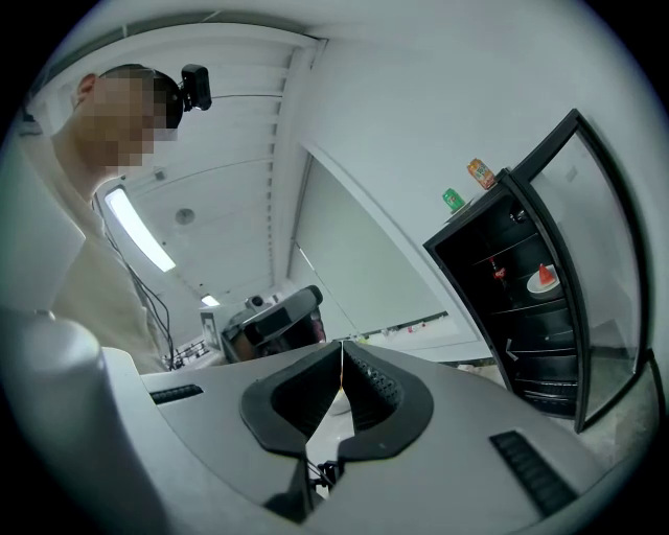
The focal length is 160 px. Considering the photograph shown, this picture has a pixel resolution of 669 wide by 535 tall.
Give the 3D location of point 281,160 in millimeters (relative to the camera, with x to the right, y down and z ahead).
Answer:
(-697, -1215, 1548)

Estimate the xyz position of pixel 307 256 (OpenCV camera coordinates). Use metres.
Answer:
(-0.583, -0.170, 2.607)

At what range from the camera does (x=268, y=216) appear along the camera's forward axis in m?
2.392

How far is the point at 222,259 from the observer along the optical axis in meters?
2.373

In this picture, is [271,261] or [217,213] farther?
[271,261]

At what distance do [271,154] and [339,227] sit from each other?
48.88 inches

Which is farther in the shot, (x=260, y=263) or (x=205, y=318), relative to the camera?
(x=260, y=263)

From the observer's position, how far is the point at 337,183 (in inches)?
56.97

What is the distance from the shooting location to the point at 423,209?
821mm

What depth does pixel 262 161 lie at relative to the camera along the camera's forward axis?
1597 mm

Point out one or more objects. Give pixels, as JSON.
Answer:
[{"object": "plate", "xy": [535, 285]}]

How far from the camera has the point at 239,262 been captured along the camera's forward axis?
9.061 ft

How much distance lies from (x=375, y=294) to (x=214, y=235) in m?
2.363

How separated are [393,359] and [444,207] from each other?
0.902 metres

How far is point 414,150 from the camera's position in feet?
2.304

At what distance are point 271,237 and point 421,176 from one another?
9.036ft

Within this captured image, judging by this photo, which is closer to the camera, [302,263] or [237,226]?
[237,226]

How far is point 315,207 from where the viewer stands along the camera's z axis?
1.895m
